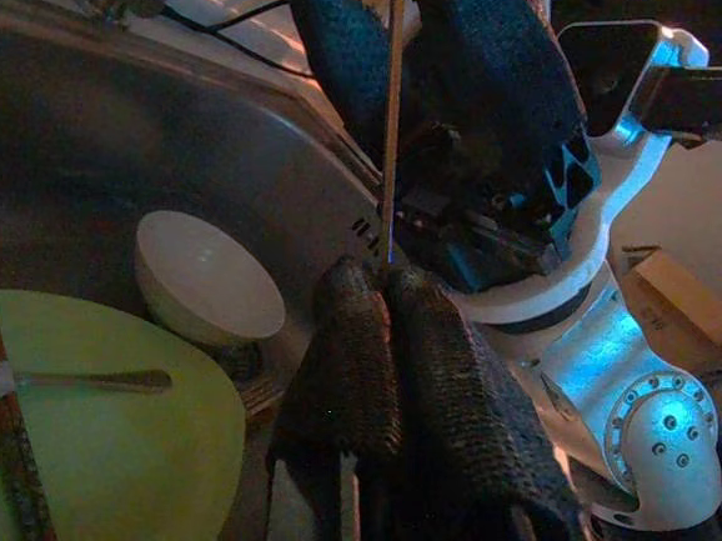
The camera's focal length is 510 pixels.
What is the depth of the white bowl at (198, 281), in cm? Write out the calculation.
Real size ≈ 13.2 cm
Endpoints: (136, 237), (271, 334)
Apparent size = √((271 - 136)² + (334 - 237)²) = 166 px
Distance = focal length × real size / apparent size = 510 × 13.2 / 166 = 40.6 cm
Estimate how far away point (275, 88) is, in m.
0.53
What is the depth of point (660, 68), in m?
0.14
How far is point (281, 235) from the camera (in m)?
0.56
